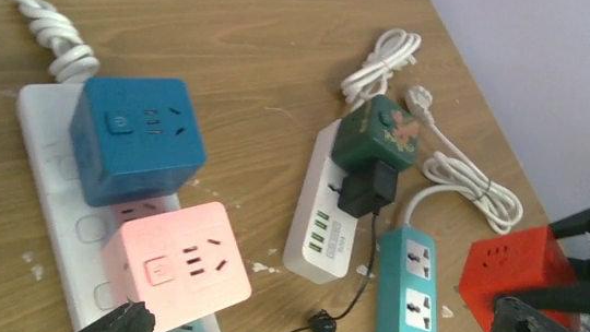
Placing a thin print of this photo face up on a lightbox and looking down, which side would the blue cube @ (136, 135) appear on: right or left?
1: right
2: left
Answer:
2
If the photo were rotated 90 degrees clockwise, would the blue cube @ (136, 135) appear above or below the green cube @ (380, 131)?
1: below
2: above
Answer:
2
